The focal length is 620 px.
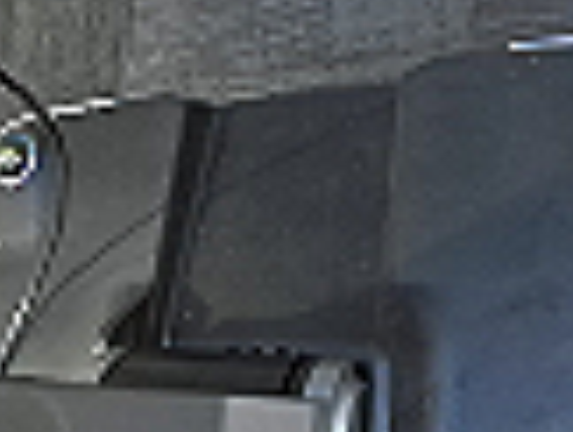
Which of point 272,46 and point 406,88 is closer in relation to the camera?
point 406,88

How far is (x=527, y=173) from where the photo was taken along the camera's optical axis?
16.94 inches

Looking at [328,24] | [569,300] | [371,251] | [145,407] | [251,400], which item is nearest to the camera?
[145,407]

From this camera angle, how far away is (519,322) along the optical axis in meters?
0.39

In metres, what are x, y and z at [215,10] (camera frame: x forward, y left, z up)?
(0.899, 0.102, 0.290)

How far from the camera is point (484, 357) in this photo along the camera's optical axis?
0.39m

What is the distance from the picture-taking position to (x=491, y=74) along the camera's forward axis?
1.539 ft

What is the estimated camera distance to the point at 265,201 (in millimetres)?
529

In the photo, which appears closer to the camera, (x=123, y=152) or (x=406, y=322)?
(x=406, y=322)

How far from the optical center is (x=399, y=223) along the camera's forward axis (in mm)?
446

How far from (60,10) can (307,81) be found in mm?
462

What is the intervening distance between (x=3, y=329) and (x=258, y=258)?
237 mm

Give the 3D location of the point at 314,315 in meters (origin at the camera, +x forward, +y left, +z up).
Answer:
(0.466, -0.021, -0.075)

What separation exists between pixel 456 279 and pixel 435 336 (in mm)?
41

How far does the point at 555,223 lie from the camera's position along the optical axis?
1.349 feet

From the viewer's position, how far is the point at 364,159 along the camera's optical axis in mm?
519

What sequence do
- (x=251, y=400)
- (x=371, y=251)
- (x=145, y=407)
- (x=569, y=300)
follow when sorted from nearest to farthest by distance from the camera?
(x=145, y=407), (x=251, y=400), (x=569, y=300), (x=371, y=251)

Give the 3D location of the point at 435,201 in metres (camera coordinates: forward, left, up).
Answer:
(0.443, -0.103, 0.009)

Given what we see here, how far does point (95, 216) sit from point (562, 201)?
36.9 cm

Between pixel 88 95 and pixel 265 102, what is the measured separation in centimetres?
45.8

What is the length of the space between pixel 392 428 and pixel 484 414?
0.06 metres

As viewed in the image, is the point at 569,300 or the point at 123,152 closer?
the point at 569,300

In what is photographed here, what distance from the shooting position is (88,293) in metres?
0.51
